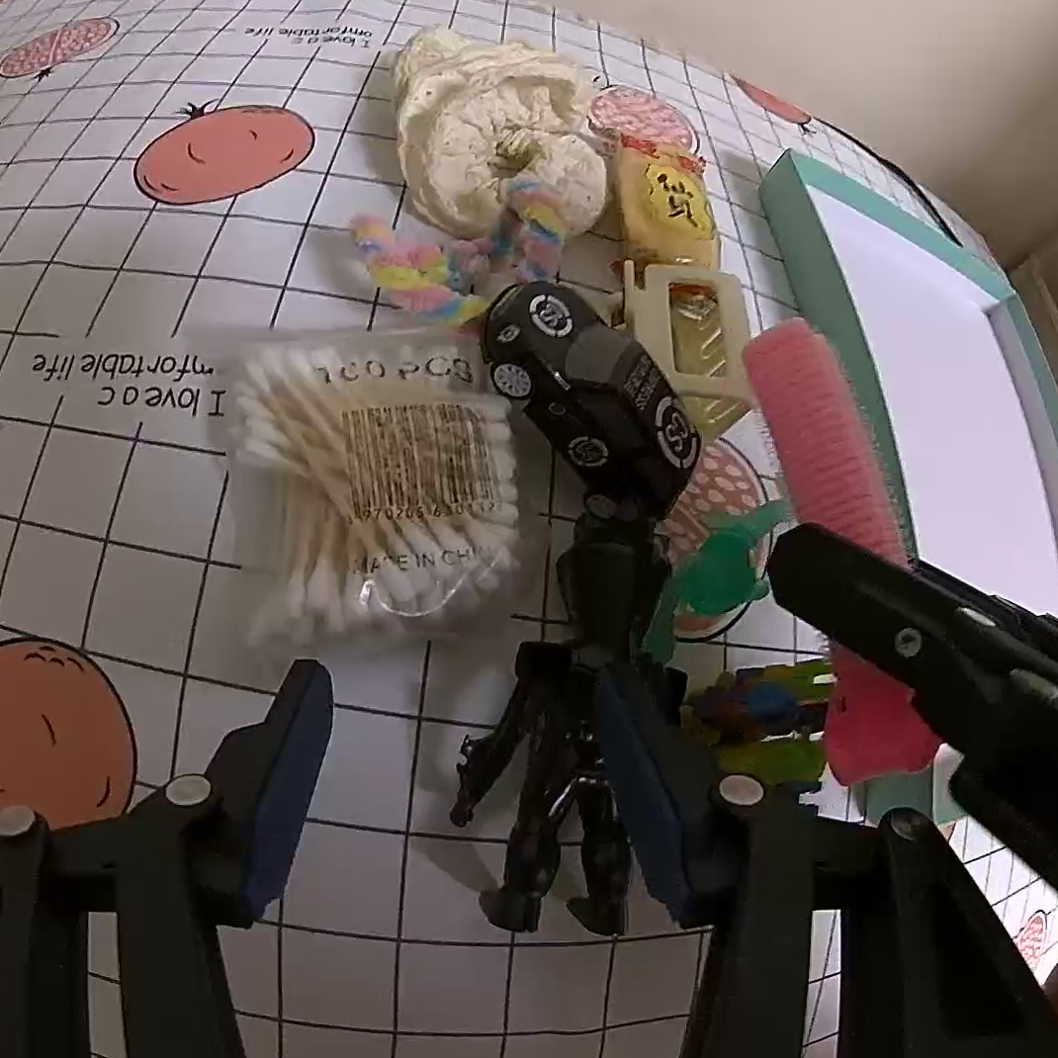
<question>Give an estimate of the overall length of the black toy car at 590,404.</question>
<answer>Approx. 2.6 inches.</answer>
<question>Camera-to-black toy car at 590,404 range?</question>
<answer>Approx. 5.4 inches.</answer>
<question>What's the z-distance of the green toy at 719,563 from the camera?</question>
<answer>Approx. 5.8 inches.</answer>
